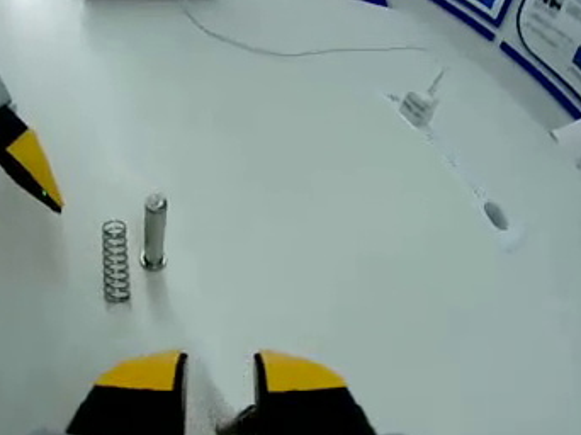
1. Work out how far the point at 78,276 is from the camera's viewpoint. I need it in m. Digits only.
0.187
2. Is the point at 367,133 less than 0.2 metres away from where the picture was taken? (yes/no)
no
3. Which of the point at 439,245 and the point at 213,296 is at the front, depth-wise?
point at 213,296
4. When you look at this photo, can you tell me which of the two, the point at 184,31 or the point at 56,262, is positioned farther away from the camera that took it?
point at 184,31
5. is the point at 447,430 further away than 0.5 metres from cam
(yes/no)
no
